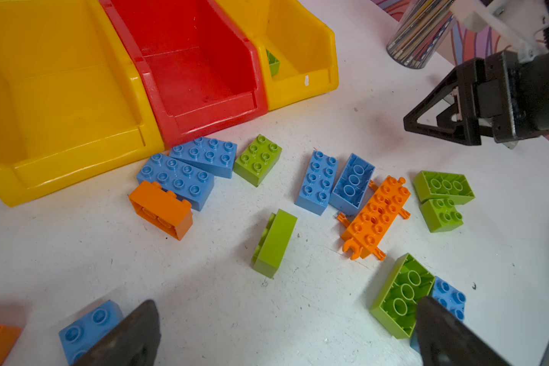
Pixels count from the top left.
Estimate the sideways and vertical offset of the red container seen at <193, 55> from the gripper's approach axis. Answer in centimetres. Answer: Aligning the claw with the red container seen at <193, 55> in the gripper frame takes 12.8 centimetres to the left and 5.9 centimetres up.
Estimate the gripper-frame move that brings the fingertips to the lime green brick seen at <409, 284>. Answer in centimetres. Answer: Go 11.8 centimetres to the right, 10.8 centimetres down and 10.5 centimetres forward.
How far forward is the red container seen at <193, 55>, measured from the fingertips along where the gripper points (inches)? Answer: About 13.3 inches, forward only.
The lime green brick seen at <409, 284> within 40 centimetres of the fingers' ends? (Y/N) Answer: Y.
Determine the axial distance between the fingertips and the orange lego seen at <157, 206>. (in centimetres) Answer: About 11.6 centimetres, forward only.
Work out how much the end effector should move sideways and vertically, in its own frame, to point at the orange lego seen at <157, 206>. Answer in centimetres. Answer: In the gripper frame, pointing the fingers straight at the orange lego seen at <157, 206> calls for a shift of 10.4 centimetres to the left and 3.5 centimetres down.
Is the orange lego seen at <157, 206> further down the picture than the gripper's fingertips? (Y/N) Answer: N.
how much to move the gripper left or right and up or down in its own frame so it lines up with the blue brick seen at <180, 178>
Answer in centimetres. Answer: To line the gripper up with the blue brick seen at <180, 178> in its own frame, it should move 9.6 centimetres to the left and 2.7 centimetres down.
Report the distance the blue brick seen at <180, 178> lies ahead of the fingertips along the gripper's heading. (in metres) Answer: Something like 0.150 metres.
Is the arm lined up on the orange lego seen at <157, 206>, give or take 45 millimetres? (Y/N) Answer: N.
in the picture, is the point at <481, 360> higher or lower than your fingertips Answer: The point at <481, 360> is lower in the picture.
